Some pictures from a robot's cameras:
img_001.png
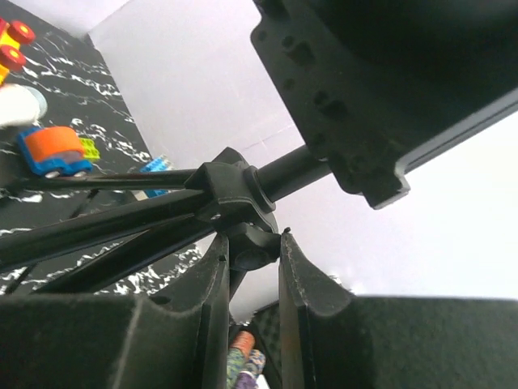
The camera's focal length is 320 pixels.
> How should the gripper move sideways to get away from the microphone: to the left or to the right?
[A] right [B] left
A
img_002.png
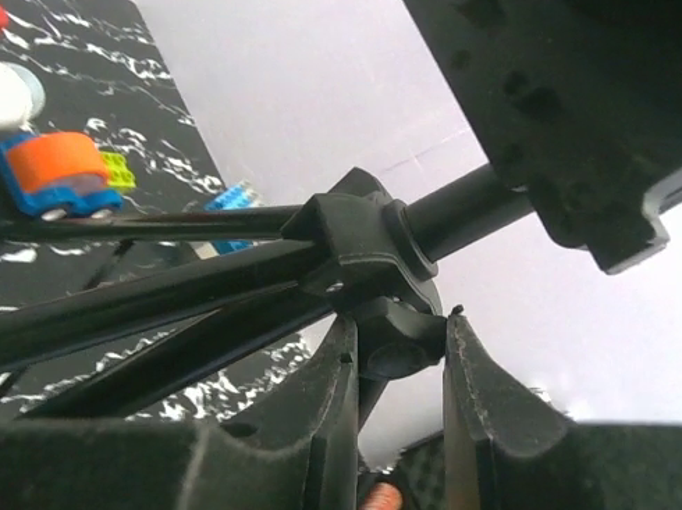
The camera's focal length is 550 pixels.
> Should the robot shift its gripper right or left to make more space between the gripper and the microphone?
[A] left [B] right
B
